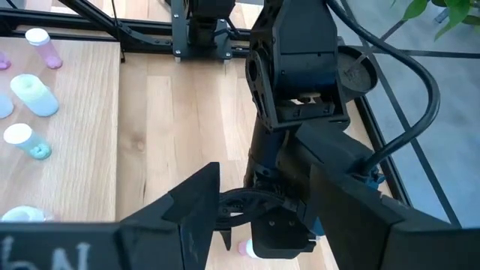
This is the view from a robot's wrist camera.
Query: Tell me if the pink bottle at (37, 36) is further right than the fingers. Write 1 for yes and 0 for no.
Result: 0
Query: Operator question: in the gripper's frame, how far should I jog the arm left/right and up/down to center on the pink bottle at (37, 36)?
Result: left by 31.0 cm, up by 6.8 cm
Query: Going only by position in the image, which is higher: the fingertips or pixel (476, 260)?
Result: the fingertips
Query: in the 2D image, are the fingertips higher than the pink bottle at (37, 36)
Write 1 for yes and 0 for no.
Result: 0
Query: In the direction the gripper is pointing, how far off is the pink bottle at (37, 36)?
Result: 27.9 cm
